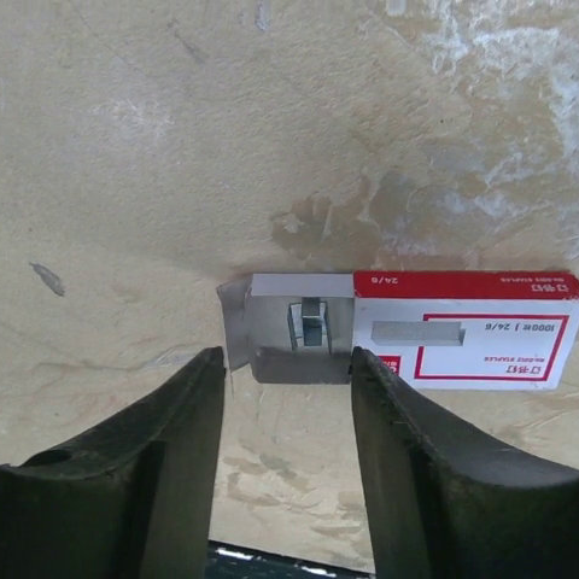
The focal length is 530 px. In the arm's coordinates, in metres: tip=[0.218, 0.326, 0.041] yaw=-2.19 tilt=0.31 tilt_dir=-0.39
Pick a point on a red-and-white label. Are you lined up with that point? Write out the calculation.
Red-and-white label: at (376, 284)
Going straight down, the gripper lands at: (291, 339)
Offset right in the picture ≈ 0.026 m
Offset up in the picture ≈ 0.021 m
Picture right, in the arm's axes = (cos(yaw), sin(yaw)) = (cos(-2.19), sin(-2.19)) = (-0.580, -0.814)
Picture up, in the arm's axes = (-sin(yaw), cos(yaw)) = (0.814, -0.580)
Move = offset right · picture right + offset up · picture up = 0.026 · (-0.580, -0.814) + 0.021 · (0.814, -0.580) = (0.002, -0.033) m
New position = tip + move = (0.218, 0.326) + (0.002, -0.033) = (0.220, 0.293) m
Length of the move = √(0.002² + (-0.033)²) = 0.033 m
Lined up (within 0.02 m)? 0.033 ≥ 0.02, so no
